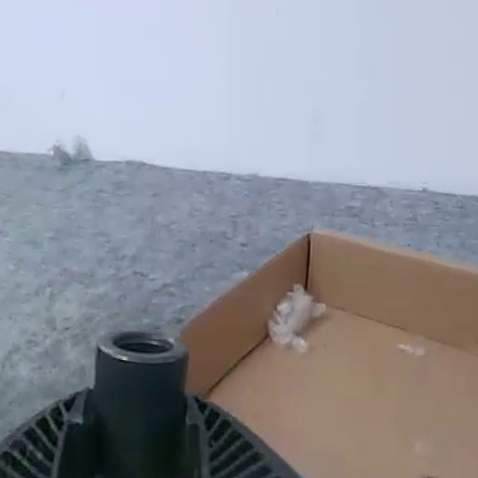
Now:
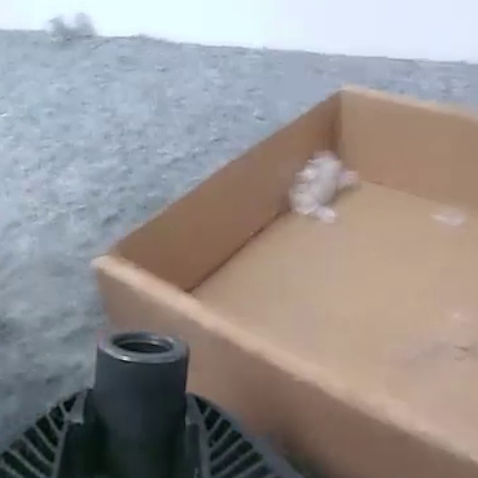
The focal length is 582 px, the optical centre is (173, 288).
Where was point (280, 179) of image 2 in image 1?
[258, 313]
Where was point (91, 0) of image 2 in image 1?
[89, 130]
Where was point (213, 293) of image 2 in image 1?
hidden
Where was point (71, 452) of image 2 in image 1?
on the gripper
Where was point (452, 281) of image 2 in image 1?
[418, 412]
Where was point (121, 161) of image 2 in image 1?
[115, 286]
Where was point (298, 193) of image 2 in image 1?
[276, 325]
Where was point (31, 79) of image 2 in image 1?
[33, 203]
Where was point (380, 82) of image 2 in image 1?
[351, 210]
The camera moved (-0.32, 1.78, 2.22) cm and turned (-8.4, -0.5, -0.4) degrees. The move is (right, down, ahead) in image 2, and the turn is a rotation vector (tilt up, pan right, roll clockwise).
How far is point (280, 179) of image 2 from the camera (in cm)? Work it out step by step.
In image 1: (258, 313)
Lens distortion: small
Corrected for the turn = (258, 313) rotated by (8.4, 0.5, 0.4) degrees = (264, 228)
Disparity in y = 228 - 179 = 49 px
Pixels from centre = 228 - 288 = -60 px
Depth = (focal length * move down - pixels from centre * move ahead) / disparity = (582 * 1.78 - (-60) * 2.22) / 49 = (1035.96 - (-133.2)) / 49 = 1169.16 / 49 = 23.9 cm
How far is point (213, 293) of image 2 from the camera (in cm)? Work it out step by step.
In image 1: hidden, so can't triangulate
Depth: about 22.0 cm
